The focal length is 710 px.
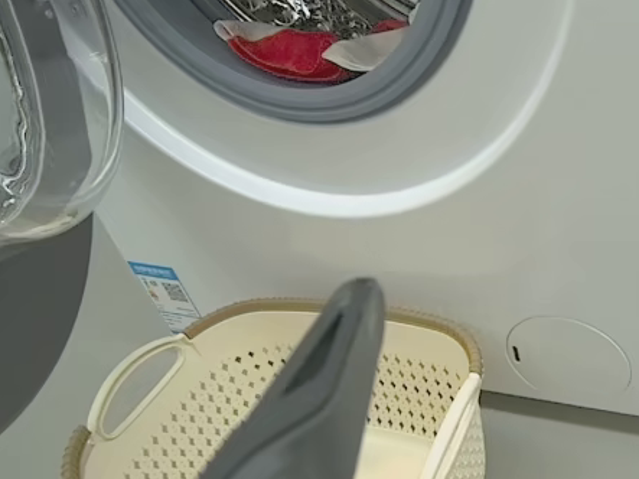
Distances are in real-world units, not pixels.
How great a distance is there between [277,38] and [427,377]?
0.311 m

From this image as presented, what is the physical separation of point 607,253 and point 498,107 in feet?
0.425

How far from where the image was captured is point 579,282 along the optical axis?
0.508 meters

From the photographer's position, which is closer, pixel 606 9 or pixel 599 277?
pixel 606 9

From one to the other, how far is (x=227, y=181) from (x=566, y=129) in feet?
1.015

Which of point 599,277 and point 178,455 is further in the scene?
point 178,455

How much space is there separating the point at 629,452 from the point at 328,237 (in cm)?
32.3

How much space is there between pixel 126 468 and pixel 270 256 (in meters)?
0.211

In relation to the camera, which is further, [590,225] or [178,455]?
[178,455]

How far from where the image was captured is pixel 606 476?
55.8 cm

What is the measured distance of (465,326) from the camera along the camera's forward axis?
0.600 metres

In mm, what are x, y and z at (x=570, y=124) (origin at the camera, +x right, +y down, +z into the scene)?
(159, -76, 439)

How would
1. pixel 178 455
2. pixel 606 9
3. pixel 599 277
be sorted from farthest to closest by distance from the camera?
1. pixel 178 455
2. pixel 599 277
3. pixel 606 9

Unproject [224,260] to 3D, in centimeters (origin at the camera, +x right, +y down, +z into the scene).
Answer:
(-8.6, 2.0, 71.2)

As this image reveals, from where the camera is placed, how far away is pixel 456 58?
48.1 centimetres

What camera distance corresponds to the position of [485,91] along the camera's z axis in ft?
1.569

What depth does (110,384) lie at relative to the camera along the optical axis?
0.604 m

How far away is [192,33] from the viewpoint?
610 millimetres

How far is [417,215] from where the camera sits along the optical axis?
55.1 cm

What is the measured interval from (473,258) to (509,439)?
7.72 inches

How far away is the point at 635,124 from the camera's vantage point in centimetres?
41.5

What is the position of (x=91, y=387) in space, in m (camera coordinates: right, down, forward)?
(-0.257, 0.173, 0.892)

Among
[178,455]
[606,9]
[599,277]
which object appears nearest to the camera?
[606,9]
